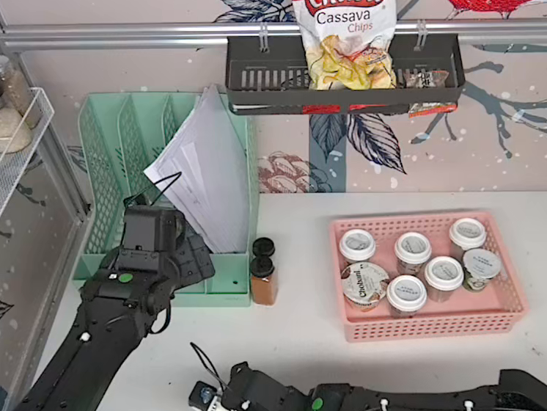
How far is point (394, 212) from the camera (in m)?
1.238
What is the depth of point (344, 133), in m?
1.169
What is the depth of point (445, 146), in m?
1.193
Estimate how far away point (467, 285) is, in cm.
106.3
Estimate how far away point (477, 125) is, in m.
1.153
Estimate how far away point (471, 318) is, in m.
0.954
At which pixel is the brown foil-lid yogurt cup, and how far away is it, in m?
(364, 285), 1.017 m
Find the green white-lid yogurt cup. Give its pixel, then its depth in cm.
(481, 265), 103.4 cm
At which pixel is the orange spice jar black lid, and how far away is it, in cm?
(264, 280), 100.0 cm
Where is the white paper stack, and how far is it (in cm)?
(202, 165), 97.2 cm
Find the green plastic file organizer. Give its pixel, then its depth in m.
(121, 136), 1.027 m
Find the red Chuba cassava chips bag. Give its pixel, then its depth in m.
(347, 49), 0.870 m
